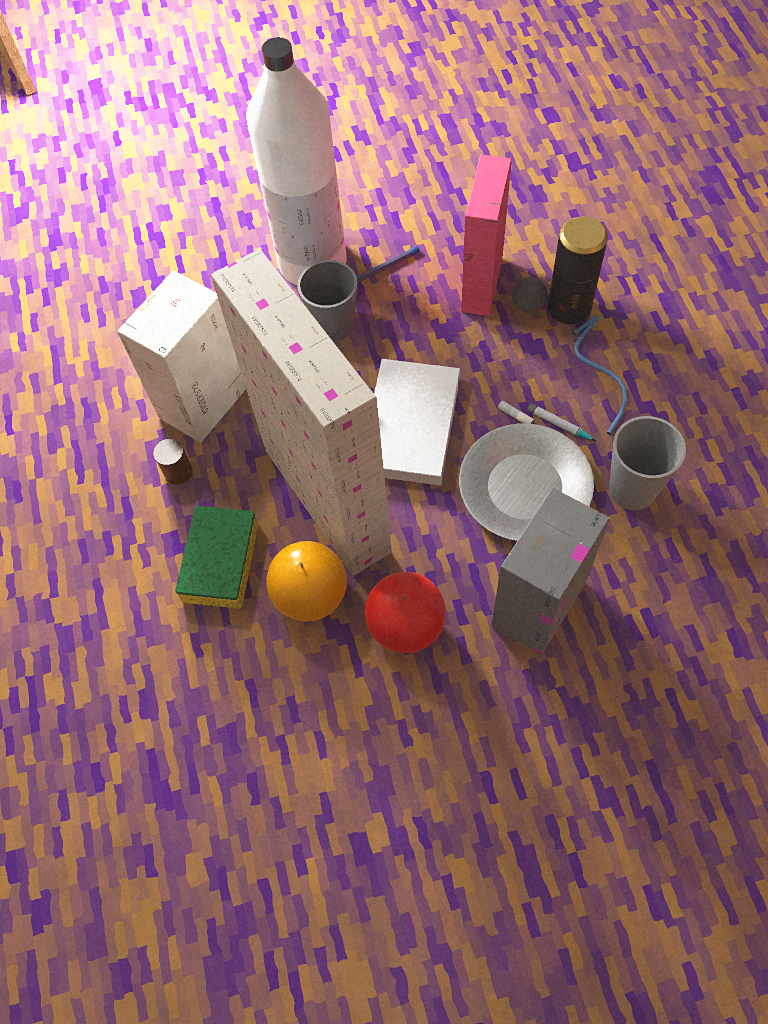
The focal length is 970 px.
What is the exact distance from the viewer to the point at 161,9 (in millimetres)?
1462

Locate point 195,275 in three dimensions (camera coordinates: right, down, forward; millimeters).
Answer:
(-240, -301, 1232)

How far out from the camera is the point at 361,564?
1026 mm

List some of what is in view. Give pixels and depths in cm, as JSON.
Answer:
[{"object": "pen", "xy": [558, 422], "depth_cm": 110.1}]

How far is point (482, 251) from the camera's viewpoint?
1.082m

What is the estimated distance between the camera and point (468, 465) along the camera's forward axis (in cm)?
107.4

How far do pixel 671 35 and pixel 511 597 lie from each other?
0.945 meters

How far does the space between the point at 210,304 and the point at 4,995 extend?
0.682 meters

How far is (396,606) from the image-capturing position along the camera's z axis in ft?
3.092

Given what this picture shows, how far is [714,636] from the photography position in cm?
99.1

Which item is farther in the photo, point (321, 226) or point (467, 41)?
point (467, 41)

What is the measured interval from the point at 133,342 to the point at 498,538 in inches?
17.11

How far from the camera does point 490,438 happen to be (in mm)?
1088

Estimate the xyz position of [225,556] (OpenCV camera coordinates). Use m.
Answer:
(-0.167, 0.047, 1.022)

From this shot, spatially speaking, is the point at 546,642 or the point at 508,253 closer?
the point at 546,642

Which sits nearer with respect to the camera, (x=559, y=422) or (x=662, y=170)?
(x=559, y=422)

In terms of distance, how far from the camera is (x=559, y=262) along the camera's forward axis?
1088 millimetres

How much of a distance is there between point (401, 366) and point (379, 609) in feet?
1.056
